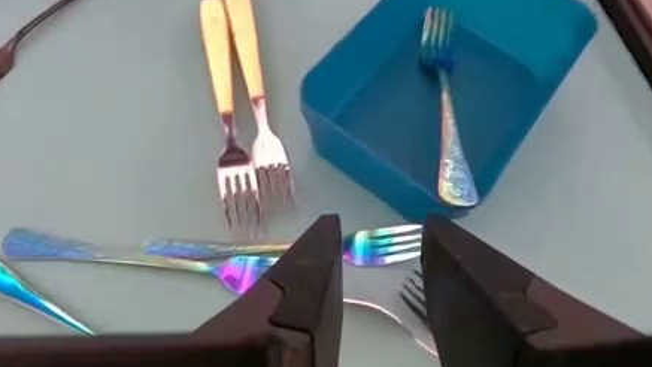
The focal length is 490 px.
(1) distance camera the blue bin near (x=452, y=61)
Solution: about 36.6 cm
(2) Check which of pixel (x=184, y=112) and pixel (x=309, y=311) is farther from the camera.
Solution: pixel (x=184, y=112)
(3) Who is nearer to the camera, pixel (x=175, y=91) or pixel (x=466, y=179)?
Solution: pixel (x=466, y=179)
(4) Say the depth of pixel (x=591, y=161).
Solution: about 35.2 cm
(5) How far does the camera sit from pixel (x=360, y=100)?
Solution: about 35.5 cm
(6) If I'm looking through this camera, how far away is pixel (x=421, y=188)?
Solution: about 26.5 cm
